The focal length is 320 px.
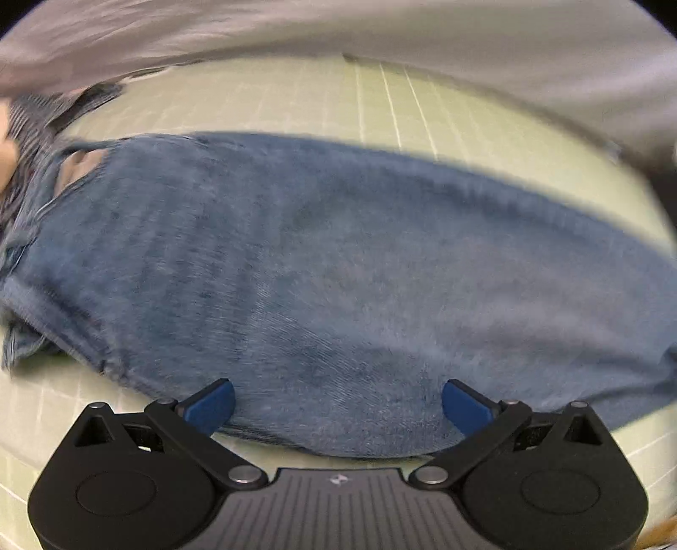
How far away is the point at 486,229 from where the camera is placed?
0.21 m

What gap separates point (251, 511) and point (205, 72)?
47.3cm

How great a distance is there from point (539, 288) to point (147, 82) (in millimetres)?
527

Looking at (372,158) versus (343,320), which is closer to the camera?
(343,320)

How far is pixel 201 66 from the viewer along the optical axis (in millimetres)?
320

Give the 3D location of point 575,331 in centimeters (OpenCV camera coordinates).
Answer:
(17.4, 1.8, 18.2)

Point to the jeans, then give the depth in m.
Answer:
(359, 275), 0.178 m

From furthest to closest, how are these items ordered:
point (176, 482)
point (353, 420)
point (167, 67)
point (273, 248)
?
point (167, 67) > point (273, 248) > point (353, 420) > point (176, 482)

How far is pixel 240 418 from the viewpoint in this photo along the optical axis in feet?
0.45

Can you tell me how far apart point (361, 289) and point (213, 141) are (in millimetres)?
174

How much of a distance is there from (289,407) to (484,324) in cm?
12.1

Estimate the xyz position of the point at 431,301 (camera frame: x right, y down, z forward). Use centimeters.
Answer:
(5.4, -0.3, 17.5)

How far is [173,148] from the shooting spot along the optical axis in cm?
20.3

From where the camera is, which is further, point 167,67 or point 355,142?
point 167,67

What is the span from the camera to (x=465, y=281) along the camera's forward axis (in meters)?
0.18

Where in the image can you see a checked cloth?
(29,123)

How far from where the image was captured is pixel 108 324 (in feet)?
0.46

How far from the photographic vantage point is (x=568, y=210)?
246 millimetres

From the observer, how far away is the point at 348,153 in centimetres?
22.1
